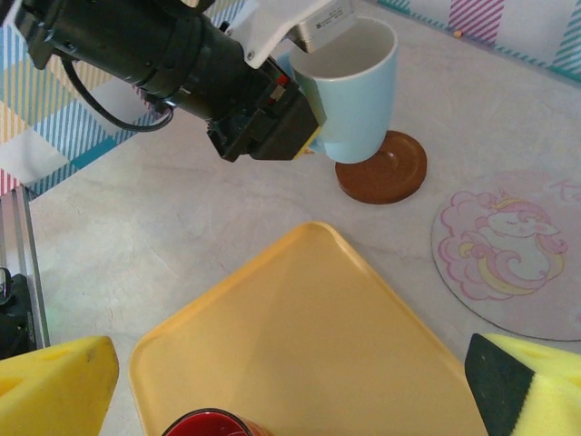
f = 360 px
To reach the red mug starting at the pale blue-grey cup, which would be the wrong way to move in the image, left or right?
right
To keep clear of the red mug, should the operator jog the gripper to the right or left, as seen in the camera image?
right
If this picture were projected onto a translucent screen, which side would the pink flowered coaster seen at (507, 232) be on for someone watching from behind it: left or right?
left
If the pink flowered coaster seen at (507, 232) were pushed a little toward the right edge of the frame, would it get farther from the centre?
yes
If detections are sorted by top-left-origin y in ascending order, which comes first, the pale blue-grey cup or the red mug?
the pale blue-grey cup
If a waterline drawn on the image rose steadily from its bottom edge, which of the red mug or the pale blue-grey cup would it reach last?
the pale blue-grey cup
